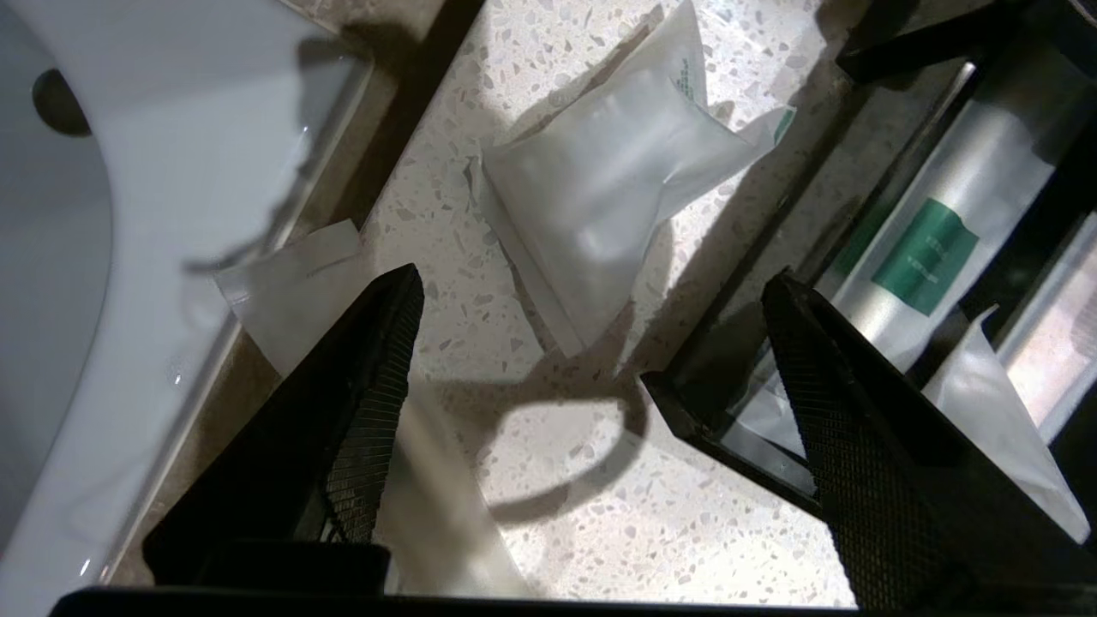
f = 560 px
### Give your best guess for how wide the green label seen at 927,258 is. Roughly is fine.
3cm

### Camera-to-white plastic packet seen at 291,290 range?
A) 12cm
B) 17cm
B

